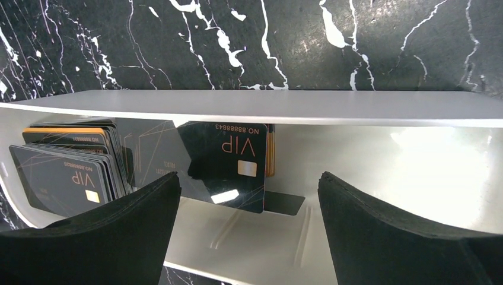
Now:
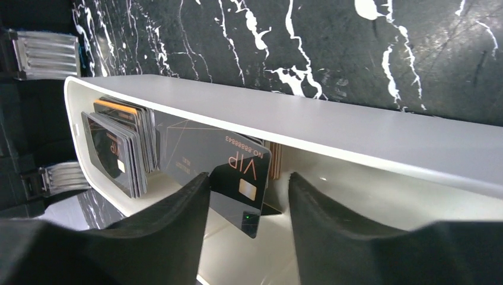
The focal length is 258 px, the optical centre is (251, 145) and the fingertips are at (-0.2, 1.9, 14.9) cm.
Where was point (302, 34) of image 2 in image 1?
[279, 55]
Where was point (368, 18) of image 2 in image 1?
[338, 46]
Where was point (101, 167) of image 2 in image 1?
[55, 207]
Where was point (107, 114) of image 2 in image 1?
[51, 143]
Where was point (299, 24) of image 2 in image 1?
[275, 46]
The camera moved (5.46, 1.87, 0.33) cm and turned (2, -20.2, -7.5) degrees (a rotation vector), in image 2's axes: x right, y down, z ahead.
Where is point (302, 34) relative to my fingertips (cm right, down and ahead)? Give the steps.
In image 1: (279, 55)
Lens distortion: small
Corrected for the turn = (279, 55) rotated by (-2, 20.2, 7.5) degrees = (391, 66)
Parallax in x = 391 - 302 = 89 px
Pixels from centre = 391 - 251 = 140 px
Depth = (focal length * move right - pixels from centre * move ahead) / parallax = (258 * 5.46 - 140 * 0.33) / 89 = (1408.68 - 46.2) / 89 = 1362.48 / 89 = 15.3 cm
Right of the camera = (x - centre x) * depth / focal length = (302 - 251) * 15.3 / 258 = 3.0 cm
Down from the camera = (y - centre y) * depth / focal length = (34 - 145) * 15.3 / 258 = -6.6 cm
From the fingertips = (right, down, depth) - fingertips = (3.0, -6.6, 15.3) - (-0.2, 1.9, 14.9) = (3.2, -8.5, 0.4) cm
If I closed now, would that point be between the fingertips? no
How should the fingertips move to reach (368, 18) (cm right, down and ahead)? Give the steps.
In image 1: (338, 46)
Lens distortion: small
Corrected for the turn = (338, 46) rotated by (-2, 20.2, 7.5) degrees = (472, 57)
Parallax in x = 472 - 368 = 104 px
Pixels from centre = 472 - 251 = 221 px
Depth = (focal length * move right - pixels from centre * move ahead) / parallax = (258 * 5.46 - 221 * 0.33) / 104 = (1408.68 - 72.93) / 104 = 1335.75 / 104 = 12.8 cm
Right of the camera = (x - centre x) * depth / focal length = (368 - 251) * 12.8 / 258 = 5.8 cm
Down from the camera = (y - centre y) * depth / focal length = (18 - 145) * 12.8 / 258 = -6.3 cm
From the fingertips = (right, down, depth) - fingertips = (5.8, -6.3, 12.8) - (-0.2, 1.9, 14.9) = (6.0, -8.2, -2.1) cm
If I closed now, would that point be between the fingertips? no
